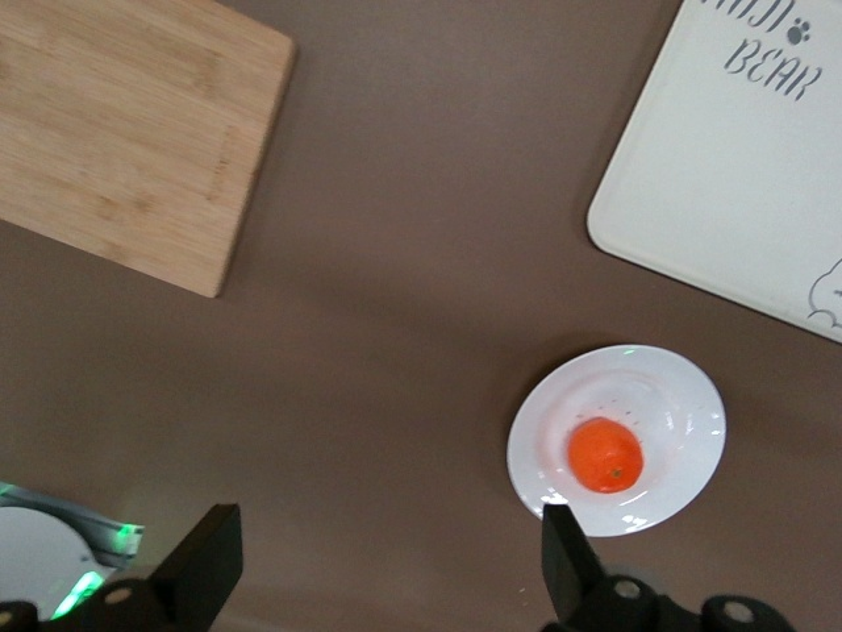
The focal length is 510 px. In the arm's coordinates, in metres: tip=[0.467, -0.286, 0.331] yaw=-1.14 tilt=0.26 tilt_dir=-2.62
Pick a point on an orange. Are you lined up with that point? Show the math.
Orange: pixel (604, 456)
Where the gripper would land: (404, 264)
Gap right in the picture ≈ 0.194 m
Gap up in the picture ≈ -0.189 m
Picture right, in the arm's axes = (cos(yaw), sin(yaw)) = (cos(-1.14), sin(-1.14)) = (0.418, -0.909)
Picture up, in the arm's axes = (-sin(yaw), cos(yaw)) = (0.909, 0.418)
Move = gap right × picture right + gap up × picture up = 0.194 × (0.418, -0.909) + (-0.189) × (0.909, 0.418) = (-0.091, -0.255) m
Target = tip + move = (0.467, -0.286) + (-0.091, -0.255) = (0.376, -0.541) m
Length of the move = √((-0.091)² + (-0.255)²) = 0.271 m
Lined up (within 0.02 m)? 0.271 ≥ 0.02, so no
